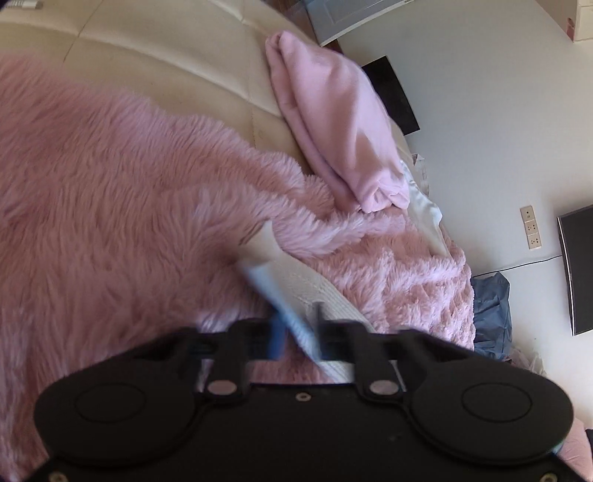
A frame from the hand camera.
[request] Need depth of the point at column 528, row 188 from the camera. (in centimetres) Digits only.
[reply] 132.3
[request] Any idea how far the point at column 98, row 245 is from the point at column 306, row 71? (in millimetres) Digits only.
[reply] 275
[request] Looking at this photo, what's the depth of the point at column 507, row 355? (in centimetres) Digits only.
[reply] 130.2
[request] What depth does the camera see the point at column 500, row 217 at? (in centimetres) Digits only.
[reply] 144.8
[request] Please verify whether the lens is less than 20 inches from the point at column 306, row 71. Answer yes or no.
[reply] Yes.
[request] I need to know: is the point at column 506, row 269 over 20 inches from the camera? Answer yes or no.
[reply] Yes.
